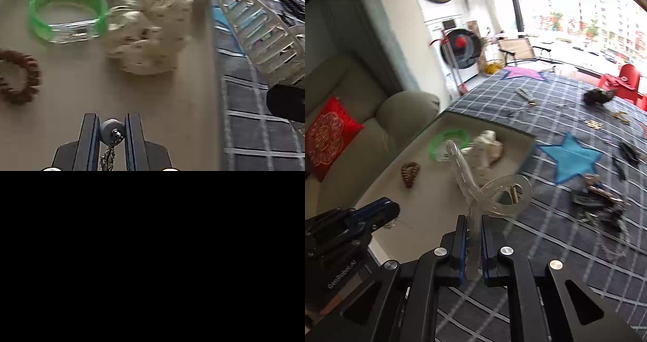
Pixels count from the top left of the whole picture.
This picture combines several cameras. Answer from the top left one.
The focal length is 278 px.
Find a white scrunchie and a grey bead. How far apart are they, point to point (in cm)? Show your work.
White scrunchie: pixel (150, 31), depth: about 23.0 cm
Grey bead: pixel (111, 131), depth: about 12.2 cm
Offset in the image plane: about 6.2 cm
Depth offset = 23.0 - 12.2 = 10.8 cm
Straight-line distance = sqrt(offset in the image plane^2 + depth offset^2) = sqrt(6.2^2 + 10.8^2) = 12.5 cm
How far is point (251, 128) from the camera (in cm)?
22.7
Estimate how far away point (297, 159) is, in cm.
20.9
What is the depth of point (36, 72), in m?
0.20
